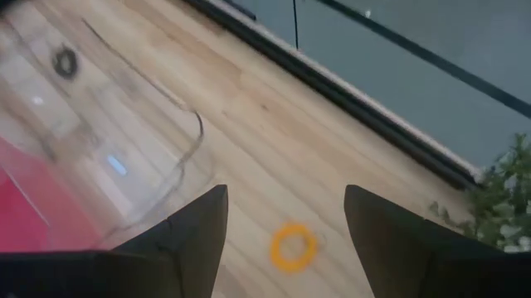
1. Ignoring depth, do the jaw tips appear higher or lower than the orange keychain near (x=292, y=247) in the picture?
higher
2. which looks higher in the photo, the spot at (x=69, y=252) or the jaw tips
the jaw tips
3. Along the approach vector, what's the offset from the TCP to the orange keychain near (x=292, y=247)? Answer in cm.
15.4 cm
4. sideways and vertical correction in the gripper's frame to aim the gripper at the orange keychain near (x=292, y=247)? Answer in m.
right by 0.023 m, down by 0.156 m
